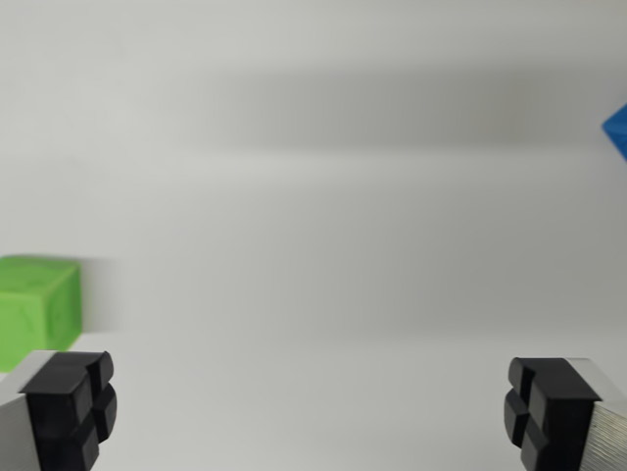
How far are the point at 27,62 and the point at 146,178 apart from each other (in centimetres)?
9.5

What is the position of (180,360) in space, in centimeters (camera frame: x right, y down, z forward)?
(-10.3, 9.0, 36.5)

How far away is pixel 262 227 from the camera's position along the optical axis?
0.337 meters

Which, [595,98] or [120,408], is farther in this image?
[120,408]

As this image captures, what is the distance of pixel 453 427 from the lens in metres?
0.389

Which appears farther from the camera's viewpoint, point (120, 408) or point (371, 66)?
point (120, 408)

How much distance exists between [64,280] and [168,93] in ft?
0.448

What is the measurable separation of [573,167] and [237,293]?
0.798 ft

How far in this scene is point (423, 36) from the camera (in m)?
0.304

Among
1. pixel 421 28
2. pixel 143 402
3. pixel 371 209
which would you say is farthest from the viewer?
pixel 143 402

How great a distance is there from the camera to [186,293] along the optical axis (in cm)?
34.9

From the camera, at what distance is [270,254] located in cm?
34.2

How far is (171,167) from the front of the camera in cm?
32.2

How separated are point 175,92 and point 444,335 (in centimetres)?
24.8

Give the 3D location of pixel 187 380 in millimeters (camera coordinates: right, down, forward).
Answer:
(-99, 106, 370)

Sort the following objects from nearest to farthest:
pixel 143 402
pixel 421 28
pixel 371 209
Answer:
1. pixel 421 28
2. pixel 371 209
3. pixel 143 402

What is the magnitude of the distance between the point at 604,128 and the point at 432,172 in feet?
0.368

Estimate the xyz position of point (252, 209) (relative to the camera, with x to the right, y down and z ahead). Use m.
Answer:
(-0.046, -0.019, 0.333)

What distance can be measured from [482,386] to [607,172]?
0.579 feet

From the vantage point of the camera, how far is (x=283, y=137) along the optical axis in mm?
319

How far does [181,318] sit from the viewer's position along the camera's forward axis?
355mm

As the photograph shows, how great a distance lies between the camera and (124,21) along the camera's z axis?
296mm
